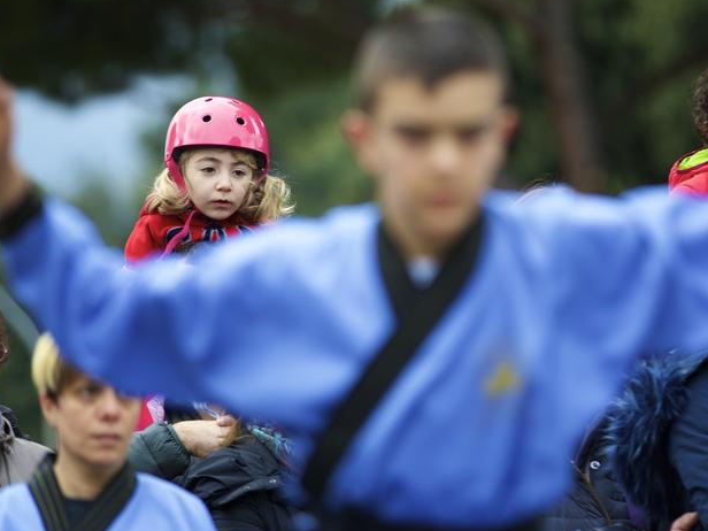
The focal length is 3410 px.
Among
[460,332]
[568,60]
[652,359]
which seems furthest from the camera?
[568,60]

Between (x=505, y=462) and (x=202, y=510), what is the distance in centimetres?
238

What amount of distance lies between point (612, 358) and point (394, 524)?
0.58m

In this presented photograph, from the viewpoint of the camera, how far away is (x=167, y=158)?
12.9 meters

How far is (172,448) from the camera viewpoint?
1131 centimetres

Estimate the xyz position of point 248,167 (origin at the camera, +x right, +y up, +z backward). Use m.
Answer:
(-0.39, 0.37, -12.75)

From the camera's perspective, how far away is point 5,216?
693 centimetres

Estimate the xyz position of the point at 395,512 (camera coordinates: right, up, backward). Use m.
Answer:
(0.08, -0.48, -6.68)

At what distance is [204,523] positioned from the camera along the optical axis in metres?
8.85

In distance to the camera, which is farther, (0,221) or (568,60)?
(568,60)

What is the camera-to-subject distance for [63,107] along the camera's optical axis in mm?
50342

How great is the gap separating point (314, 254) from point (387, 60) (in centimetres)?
44

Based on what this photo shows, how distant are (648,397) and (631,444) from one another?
0.56 feet

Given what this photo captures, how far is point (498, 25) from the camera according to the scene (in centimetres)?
5149

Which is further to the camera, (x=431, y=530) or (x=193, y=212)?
(x=193, y=212)

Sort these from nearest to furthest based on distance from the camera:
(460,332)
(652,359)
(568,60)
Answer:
(460,332)
(652,359)
(568,60)

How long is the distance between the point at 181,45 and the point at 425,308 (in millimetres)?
44293

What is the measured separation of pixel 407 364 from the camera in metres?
6.56

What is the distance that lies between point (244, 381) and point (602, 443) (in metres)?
5.06

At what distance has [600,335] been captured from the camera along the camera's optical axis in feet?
22.6

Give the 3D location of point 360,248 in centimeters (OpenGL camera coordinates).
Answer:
(1, 3, -684)

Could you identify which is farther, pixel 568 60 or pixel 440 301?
pixel 568 60

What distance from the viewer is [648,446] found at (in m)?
10.8
